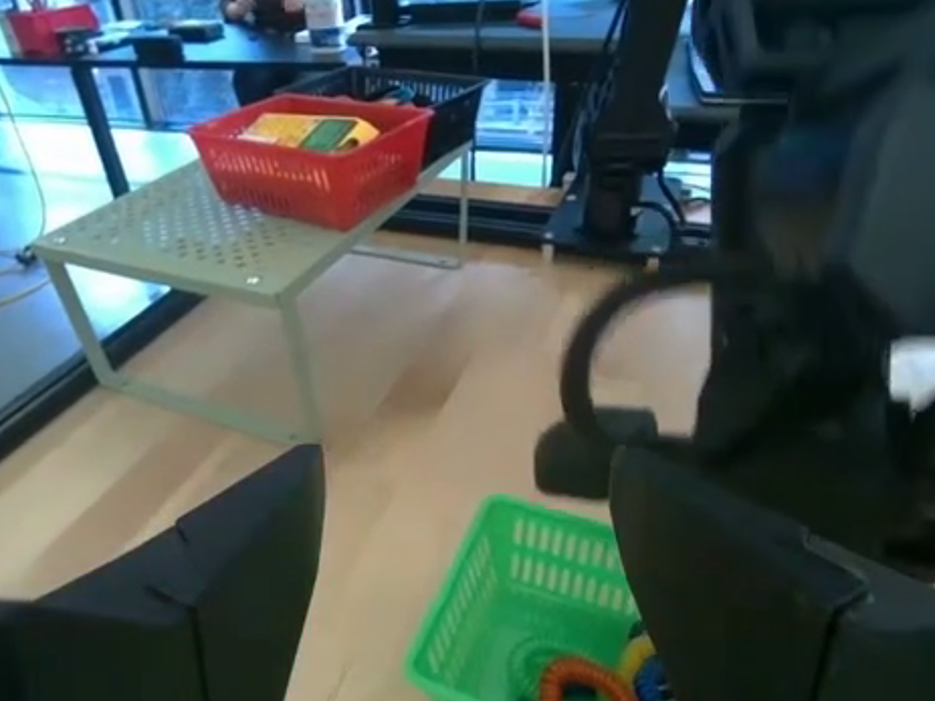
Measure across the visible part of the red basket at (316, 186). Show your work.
True size ≈ 16.3 cm
Edge pixels: (198, 149), (419, 173)
Size in the image = √((419 - 198)² + (173 - 149)²) = 222 px
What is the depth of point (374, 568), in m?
0.389
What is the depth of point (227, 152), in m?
0.465
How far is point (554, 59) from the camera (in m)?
0.922
